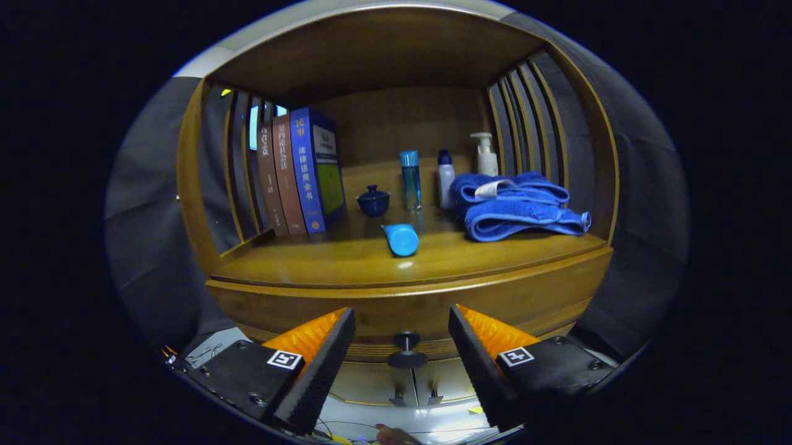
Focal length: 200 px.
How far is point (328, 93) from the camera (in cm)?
37.3
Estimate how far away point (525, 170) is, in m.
0.344
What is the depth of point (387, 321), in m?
0.162
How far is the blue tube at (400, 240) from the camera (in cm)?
21.3
